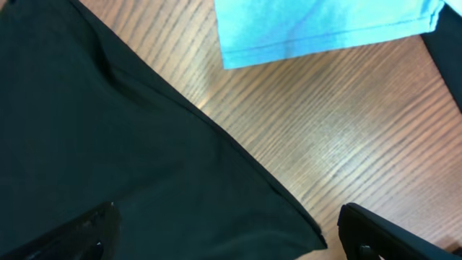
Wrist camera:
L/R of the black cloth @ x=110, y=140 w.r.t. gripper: left
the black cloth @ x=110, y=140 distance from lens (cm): 27.6
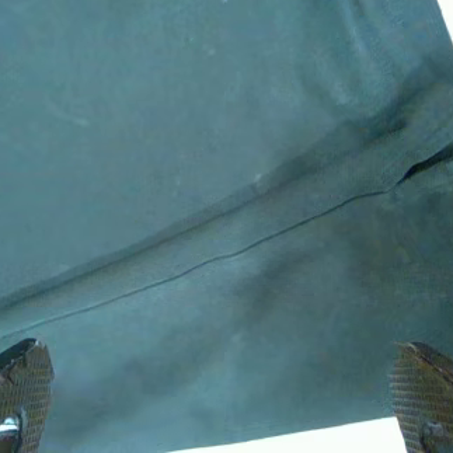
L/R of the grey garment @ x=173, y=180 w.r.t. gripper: left
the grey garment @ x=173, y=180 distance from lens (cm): 24.5
